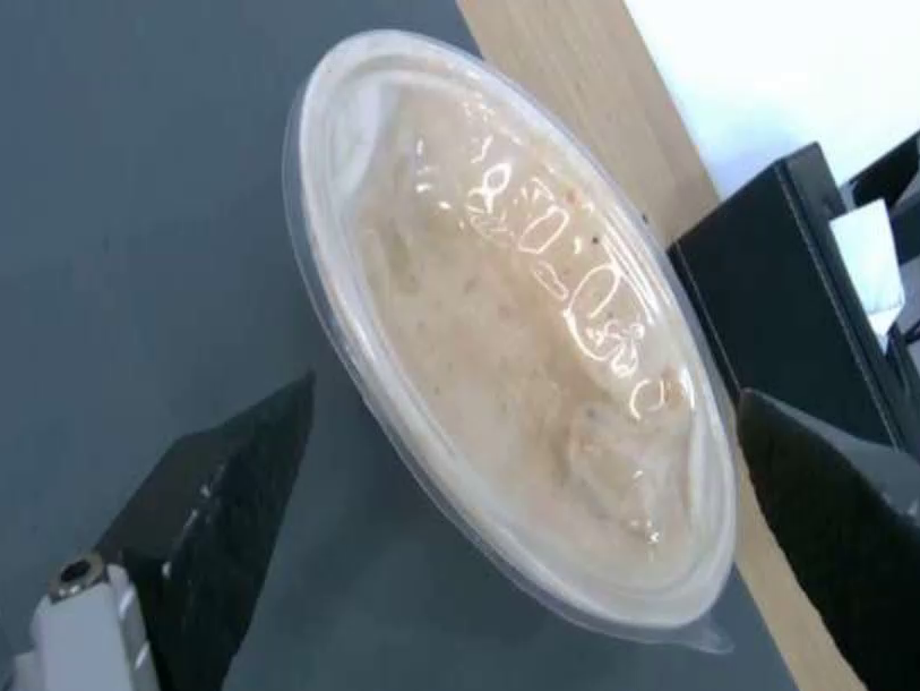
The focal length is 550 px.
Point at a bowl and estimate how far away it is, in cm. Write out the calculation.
Position in the image: (516, 341)
Endpoints: (332, 49), (726, 648)
Size in pixels = sqrt((726 - 332)**2 + (648 - 49)**2) = 717 px
Physical size ~ 31.3 cm
Depth = focal length * physical size / size in pixels = 550 * 31.3 / 717 = 24.0 cm
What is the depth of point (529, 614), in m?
0.248
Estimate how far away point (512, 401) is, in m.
0.238
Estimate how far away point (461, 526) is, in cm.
15.7
